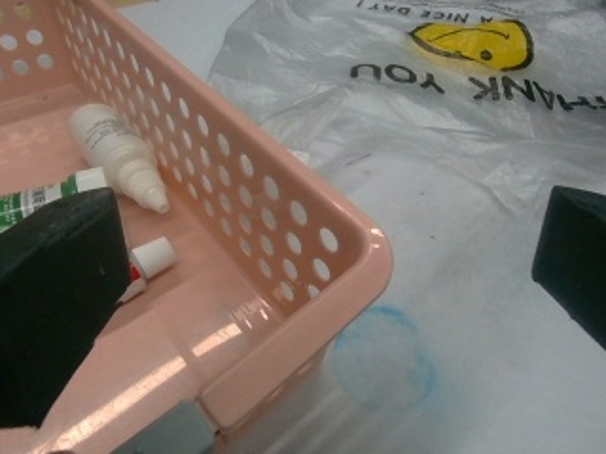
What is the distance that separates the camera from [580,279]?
2.84 inches

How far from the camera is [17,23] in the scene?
25.1 centimetres

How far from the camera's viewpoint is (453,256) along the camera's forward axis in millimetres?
221

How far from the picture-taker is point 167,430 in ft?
0.268

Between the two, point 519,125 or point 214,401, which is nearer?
point 214,401

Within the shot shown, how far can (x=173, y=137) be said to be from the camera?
0.643 ft

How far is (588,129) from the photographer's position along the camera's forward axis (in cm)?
30.9

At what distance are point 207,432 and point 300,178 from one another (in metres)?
0.078

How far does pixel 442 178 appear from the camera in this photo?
0.260 meters

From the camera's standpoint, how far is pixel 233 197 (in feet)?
0.569

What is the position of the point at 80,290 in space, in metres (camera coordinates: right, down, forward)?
(-0.038, 0.011, 0.070)

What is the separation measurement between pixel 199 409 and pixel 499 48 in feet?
1.339

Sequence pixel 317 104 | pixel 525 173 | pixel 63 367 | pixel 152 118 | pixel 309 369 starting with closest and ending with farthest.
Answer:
pixel 63 367 < pixel 309 369 < pixel 152 118 < pixel 525 173 < pixel 317 104

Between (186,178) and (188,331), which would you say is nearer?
(188,331)

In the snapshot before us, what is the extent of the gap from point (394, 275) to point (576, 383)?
93 mm

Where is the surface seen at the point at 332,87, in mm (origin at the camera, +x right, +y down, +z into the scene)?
(23, -106, 314)

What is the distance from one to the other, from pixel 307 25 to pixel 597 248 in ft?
1.190
